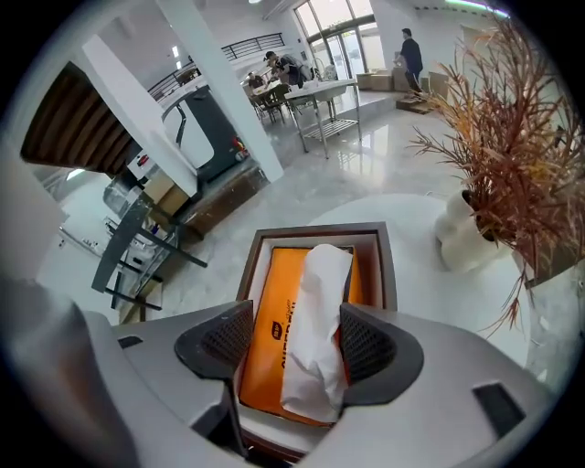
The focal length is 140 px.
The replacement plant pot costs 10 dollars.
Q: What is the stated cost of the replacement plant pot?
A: 10 dollars.
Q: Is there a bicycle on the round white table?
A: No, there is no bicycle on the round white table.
Q: Is the camera more than 20 centimetres away from the holder at (314, 235)? Yes or no?
A: no
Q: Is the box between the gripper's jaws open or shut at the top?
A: Open at the top.
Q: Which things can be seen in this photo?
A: The photo shows a gripper, a brown-rimmed box holding an orange package with white paper, a potted plant with reddish-brown leaves, tables, and people in the background.
Q: how far away is the surface at (301, 148) from the camera in this shot
A: about 166 centimetres
